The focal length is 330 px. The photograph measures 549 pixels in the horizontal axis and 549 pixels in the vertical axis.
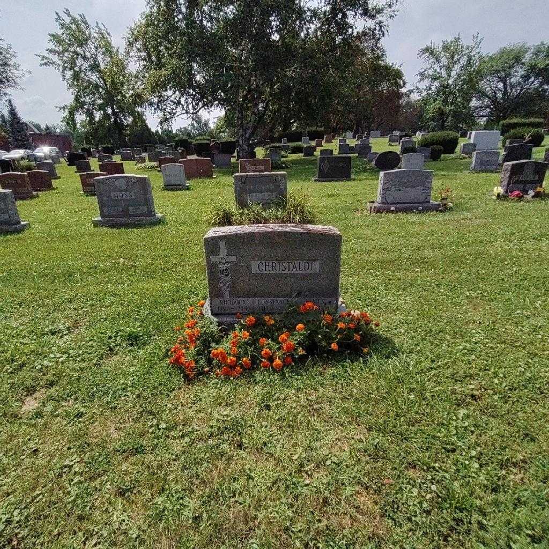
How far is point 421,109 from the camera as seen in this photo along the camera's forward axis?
161ft

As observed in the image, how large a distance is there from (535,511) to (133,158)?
4039cm

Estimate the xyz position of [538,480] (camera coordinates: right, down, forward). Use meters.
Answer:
(1.60, 1.25, 2.00)

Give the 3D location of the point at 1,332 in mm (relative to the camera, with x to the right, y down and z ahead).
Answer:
(-3213, 678, 3877)

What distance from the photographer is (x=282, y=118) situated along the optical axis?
25.1 meters

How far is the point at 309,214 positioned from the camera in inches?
290

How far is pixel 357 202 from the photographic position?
10336 millimetres

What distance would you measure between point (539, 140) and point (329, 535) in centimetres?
3051

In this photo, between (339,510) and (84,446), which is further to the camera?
(84,446)

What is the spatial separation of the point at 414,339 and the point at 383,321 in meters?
0.45

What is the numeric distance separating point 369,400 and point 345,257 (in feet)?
11.8

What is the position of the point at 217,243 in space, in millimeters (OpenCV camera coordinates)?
(-593, -320, 3424)

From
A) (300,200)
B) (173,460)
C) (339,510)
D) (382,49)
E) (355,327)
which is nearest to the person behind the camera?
(339,510)

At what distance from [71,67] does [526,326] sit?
5236cm

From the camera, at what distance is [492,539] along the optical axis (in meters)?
1.73

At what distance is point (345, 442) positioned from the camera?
7.62 feet

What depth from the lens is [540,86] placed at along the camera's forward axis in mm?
49969

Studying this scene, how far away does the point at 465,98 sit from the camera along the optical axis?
107 ft

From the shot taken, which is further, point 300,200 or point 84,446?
point 300,200

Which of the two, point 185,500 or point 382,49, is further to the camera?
point 382,49

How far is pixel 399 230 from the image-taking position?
7.50 metres

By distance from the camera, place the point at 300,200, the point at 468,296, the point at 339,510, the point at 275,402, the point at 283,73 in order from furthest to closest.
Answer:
the point at 283,73
the point at 300,200
the point at 468,296
the point at 275,402
the point at 339,510

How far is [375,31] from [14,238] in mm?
23286
